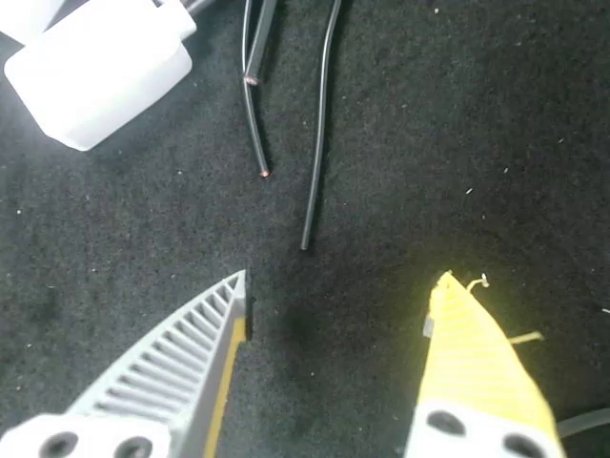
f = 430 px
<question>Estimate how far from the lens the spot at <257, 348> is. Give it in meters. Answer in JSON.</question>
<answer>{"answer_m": 0.142}</answer>
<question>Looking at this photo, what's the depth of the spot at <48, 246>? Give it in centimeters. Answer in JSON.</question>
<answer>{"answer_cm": 15.2}</answer>
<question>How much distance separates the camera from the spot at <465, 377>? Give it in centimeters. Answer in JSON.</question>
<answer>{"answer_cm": 8.7}</answer>
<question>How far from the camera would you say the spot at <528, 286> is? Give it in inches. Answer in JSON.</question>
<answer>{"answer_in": 5.4}</answer>
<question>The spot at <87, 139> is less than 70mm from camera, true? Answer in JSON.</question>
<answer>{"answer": false}</answer>
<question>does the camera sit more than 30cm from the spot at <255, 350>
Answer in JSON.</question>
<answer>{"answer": false}</answer>
